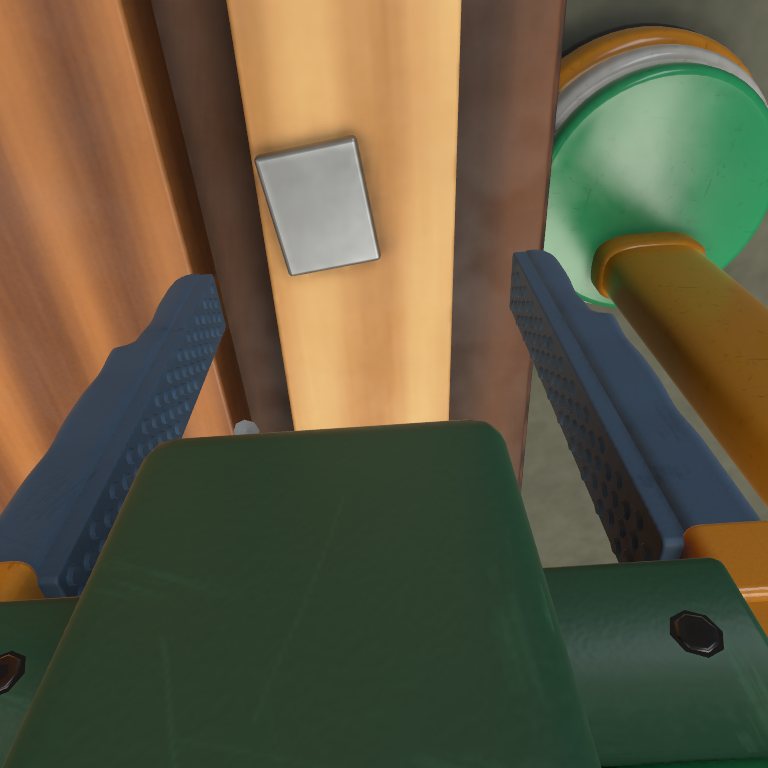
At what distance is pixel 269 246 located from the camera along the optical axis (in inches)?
9.84

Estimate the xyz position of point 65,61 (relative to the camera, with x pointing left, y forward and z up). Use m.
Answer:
(0.109, 0.204, 0.110)

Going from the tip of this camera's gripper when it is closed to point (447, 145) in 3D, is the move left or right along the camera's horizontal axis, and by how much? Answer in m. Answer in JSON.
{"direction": "right", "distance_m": 0.030}

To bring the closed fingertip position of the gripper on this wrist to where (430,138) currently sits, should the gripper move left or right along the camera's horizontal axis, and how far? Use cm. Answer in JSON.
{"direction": "right", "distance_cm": 2.3}

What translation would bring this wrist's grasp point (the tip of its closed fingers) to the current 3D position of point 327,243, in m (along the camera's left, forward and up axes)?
(0.018, 0.077, 0.031)

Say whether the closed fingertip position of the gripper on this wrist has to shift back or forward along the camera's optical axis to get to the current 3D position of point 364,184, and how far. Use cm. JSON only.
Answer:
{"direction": "forward", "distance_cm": 6.5}

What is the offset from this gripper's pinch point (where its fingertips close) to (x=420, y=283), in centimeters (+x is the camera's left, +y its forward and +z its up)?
(-2.1, 9.5, 1.8)

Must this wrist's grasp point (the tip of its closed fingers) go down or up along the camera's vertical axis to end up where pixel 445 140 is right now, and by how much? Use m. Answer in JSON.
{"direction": "up", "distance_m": 0.067}

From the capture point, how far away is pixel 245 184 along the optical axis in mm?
263

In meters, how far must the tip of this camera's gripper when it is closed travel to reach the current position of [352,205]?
0.08

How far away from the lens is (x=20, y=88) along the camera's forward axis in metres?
0.21

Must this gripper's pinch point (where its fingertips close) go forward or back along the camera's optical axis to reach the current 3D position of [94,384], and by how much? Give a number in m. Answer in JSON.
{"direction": "back", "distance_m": 0.047}

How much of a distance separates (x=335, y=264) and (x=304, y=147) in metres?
0.05

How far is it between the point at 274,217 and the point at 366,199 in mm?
37

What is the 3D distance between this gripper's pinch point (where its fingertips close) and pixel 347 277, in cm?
9.5

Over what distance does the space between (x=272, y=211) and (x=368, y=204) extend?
1.50 inches

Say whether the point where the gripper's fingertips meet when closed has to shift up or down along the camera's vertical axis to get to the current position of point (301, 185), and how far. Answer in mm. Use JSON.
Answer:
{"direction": "up", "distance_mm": 50}

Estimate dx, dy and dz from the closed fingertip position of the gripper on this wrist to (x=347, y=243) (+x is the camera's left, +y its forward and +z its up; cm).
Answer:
(1.0, 7.7, 3.1)

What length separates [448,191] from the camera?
0.784 feet

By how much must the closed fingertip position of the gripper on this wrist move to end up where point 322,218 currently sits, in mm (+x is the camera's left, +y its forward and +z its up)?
(19, 71, 40)
